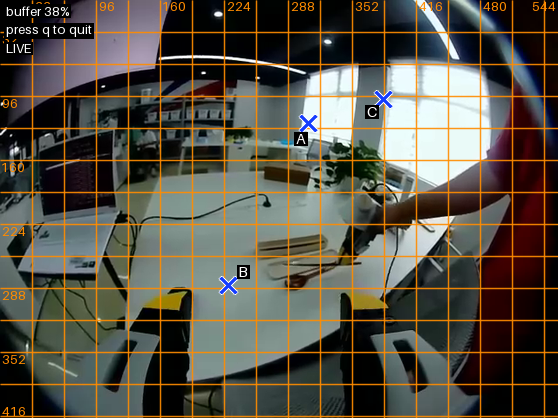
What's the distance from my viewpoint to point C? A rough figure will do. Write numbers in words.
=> eight feet
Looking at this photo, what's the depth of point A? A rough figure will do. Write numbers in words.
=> fifteen feet
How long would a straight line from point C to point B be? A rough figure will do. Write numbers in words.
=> eleven feet
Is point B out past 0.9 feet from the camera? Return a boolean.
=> true
